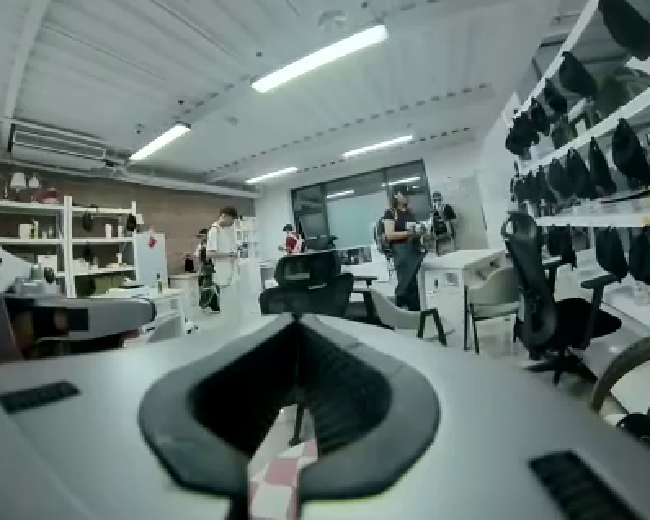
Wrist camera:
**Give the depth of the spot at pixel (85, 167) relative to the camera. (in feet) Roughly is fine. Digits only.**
9

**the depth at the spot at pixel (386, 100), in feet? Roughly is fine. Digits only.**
9

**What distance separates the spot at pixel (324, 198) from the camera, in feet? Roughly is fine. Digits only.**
15

